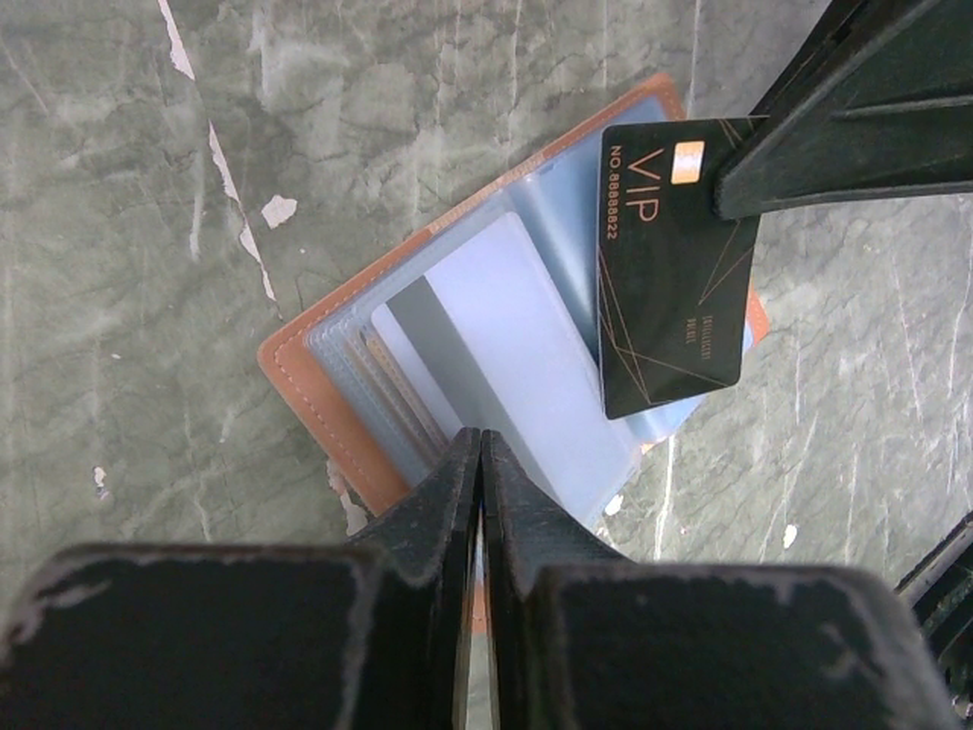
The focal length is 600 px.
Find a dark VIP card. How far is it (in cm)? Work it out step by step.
Location: (674, 262)
Edges: (678, 122), (678, 399)
Span in the image = 399 - 122 = 277 px
Real span ≈ 8.3 cm
Depth = focal length × real span / span in the image = 600 × 8.3 / 277 = 18.0 cm
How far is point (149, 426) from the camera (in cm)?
13.5
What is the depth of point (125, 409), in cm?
13.2
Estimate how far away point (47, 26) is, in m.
0.121
